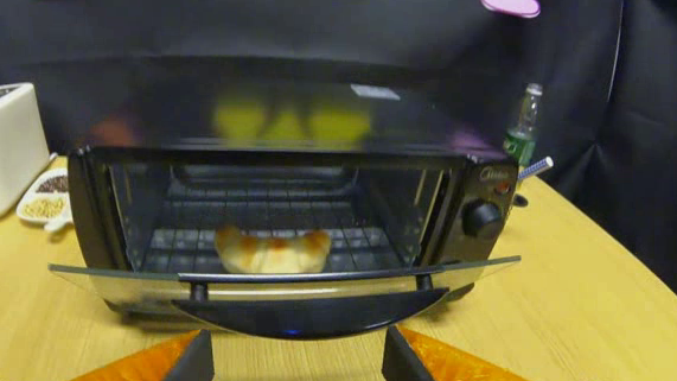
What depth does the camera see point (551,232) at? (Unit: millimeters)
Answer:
~500 millimeters
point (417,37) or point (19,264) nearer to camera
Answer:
point (19,264)
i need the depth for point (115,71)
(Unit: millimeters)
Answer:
~562 millimeters
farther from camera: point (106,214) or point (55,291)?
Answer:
point (55,291)
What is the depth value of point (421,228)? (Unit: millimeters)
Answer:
~301 millimeters
